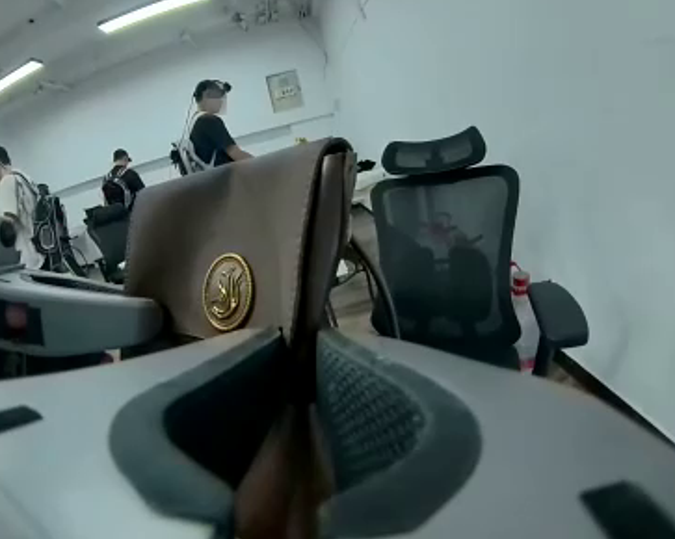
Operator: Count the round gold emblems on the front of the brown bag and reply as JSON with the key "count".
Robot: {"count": 1}
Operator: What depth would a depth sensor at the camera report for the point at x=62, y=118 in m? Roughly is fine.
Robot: about 2.58 m
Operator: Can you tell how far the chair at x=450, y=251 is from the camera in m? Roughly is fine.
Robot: about 0.91 m
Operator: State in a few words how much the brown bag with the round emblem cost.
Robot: Can't tell from the photo
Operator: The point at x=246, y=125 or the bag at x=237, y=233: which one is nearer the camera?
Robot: the bag at x=237, y=233
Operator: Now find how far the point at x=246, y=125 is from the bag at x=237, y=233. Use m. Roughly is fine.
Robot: about 3.80 m
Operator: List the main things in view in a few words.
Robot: Brown bag, office chairs, people, bottle, ceiling lights
